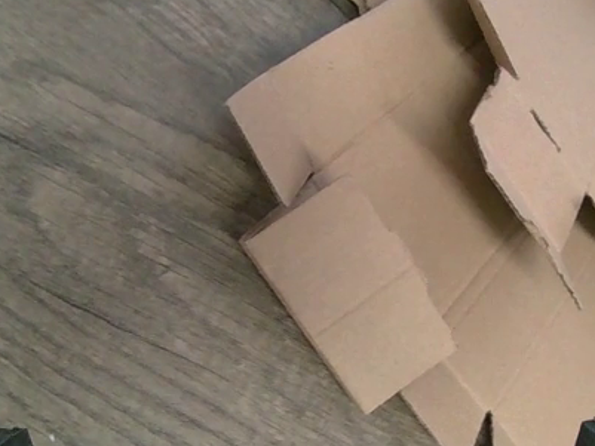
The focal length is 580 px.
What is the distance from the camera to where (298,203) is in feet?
0.737

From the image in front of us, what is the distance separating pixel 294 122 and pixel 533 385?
18.4 centimetres

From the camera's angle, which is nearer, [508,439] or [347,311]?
[347,311]

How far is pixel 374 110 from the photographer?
0.937 feet

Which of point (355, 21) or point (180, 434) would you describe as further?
point (355, 21)

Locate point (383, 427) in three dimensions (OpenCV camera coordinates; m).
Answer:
(0.037, 0.089, 0.247)

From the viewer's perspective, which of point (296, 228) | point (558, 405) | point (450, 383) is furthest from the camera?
point (558, 405)

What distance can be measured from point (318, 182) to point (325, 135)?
0.022 meters

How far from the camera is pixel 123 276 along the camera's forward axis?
0.701 ft

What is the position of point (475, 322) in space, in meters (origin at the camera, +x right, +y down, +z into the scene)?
(0.089, 0.050, 0.289)

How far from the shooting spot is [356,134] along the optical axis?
279 millimetres

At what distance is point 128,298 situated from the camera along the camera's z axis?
212 millimetres

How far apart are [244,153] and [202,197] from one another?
0.098ft

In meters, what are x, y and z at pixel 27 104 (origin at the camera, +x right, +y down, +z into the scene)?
(-0.099, -0.044, 0.215)

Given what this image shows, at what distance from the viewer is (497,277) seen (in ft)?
1.002

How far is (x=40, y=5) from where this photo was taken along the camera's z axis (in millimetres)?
229

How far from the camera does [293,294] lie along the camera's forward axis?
225 mm

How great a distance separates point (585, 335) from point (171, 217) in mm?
244

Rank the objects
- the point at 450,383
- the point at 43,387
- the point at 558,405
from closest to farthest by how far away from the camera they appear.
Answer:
the point at 43,387 < the point at 450,383 < the point at 558,405

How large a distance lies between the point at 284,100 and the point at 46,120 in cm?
9.2

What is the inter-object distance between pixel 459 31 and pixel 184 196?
188 mm

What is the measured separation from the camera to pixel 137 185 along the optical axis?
226mm

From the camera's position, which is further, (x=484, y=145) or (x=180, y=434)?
(x=484, y=145)
